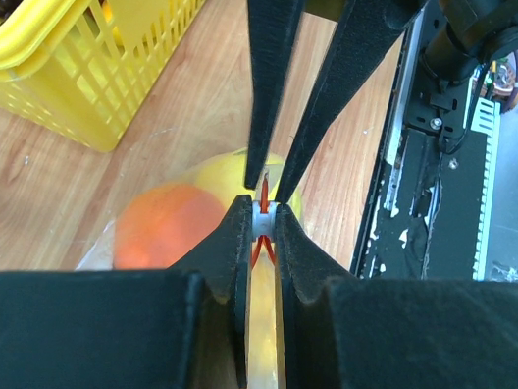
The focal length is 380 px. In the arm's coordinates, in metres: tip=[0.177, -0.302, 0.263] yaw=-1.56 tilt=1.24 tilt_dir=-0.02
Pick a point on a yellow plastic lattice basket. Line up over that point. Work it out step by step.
Yellow plastic lattice basket: pixel (74, 63)
Going straight down, the gripper lands at: (245, 266)
Offset right in the image ≈ -0.118 m
Offset up in the image ≈ 0.103 m
Image right, in the arm's axes = (cos(yaw), sin(yaw)) = (cos(-1.56), sin(-1.56)) = (0.011, -1.000)
Image up, in the arm's axes = (-sin(yaw), cos(yaw)) = (1.000, 0.011)
Move = offset right × image right + offset up × image up = -0.118 × (0.011, -1.000) + 0.103 × (1.000, 0.011) = (0.102, 0.119) m
Goal = tip + move = (0.177, -0.302) + (0.102, 0.119) = (0.279, -0.183) m
Distance to move = √(0.102² + 0.119²) = 0.157 m
Lined up to begin with (within 0.02 m)? 0.157 ≥ 0.02, so no
